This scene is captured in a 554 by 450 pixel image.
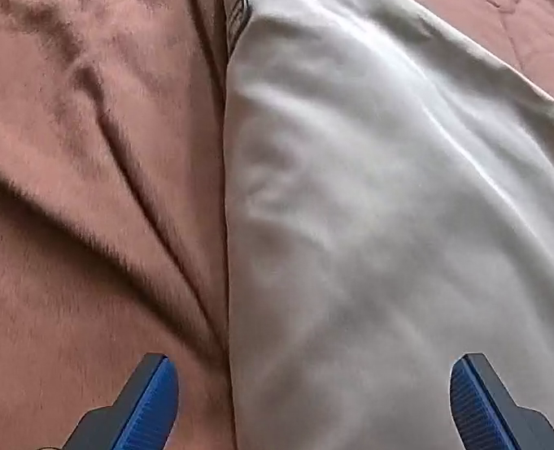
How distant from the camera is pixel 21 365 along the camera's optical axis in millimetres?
124

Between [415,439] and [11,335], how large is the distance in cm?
11.3

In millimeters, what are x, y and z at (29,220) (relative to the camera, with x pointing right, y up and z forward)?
(-76, 1, 140)

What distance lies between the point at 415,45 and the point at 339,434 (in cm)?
13.9

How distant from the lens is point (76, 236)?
0.143 meters

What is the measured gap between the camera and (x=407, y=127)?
145 mm

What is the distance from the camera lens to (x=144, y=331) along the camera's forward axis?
144 mm

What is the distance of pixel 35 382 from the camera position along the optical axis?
4.89 inches

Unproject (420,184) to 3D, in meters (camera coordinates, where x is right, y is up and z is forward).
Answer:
(0.041, 0.012, 0.139)

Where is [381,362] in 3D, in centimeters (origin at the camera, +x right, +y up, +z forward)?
(2.6, -3.4, 11.8)

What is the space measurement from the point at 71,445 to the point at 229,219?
0.083 m

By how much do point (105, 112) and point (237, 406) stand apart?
0.346 feet

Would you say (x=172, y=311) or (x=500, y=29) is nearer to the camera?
(x=172, y=311)

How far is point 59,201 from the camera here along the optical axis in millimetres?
143

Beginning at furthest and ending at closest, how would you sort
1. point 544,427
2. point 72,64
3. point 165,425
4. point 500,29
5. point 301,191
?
point 500,29, point 72,64, point 301,191, point 165,425, point 544,427

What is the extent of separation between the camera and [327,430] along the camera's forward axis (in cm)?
11.1

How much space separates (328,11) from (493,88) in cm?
7.6

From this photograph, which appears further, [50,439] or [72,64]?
[72,64]

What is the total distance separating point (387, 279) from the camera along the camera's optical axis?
127 mm

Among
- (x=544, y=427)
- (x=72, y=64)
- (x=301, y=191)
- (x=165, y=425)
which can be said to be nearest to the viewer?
(x=544, y=427)

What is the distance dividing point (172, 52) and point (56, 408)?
0.136 metres

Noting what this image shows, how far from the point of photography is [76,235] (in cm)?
14.3
